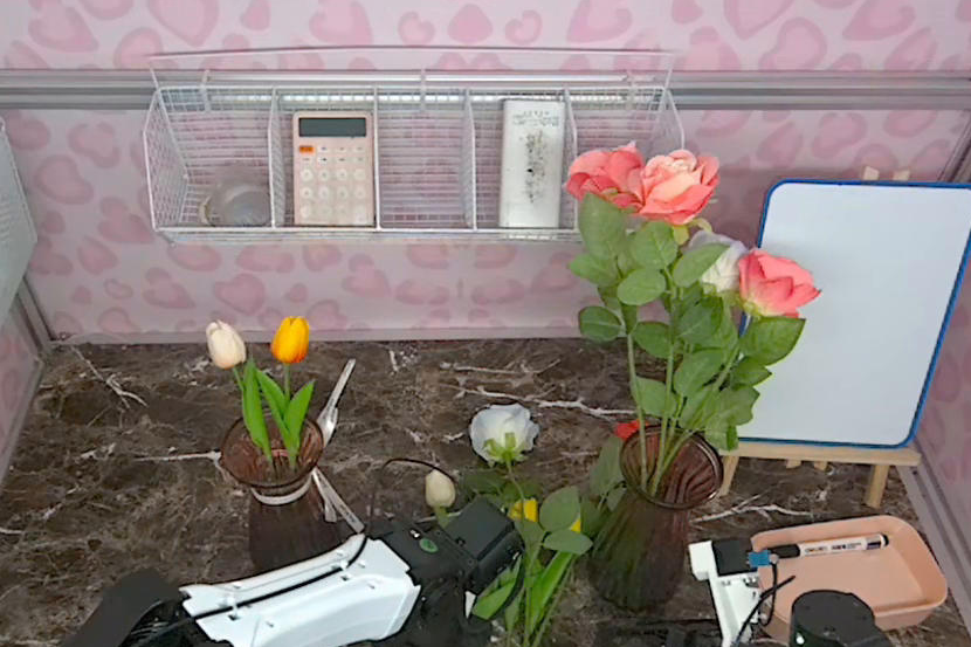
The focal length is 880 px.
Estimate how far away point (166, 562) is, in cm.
101.4
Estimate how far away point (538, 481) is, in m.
1.06
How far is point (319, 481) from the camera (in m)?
0.91
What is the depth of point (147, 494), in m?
1.07
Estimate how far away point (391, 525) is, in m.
0.68
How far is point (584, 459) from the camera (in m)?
1.10
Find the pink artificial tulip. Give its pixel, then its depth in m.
(225, 343), 0.819 m
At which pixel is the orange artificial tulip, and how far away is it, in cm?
(274, 417), 86.3 cm
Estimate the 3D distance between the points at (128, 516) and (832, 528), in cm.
81.9
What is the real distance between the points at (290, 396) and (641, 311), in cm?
33.6
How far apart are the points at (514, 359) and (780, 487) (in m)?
0.38
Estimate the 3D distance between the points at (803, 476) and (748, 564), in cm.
39.3
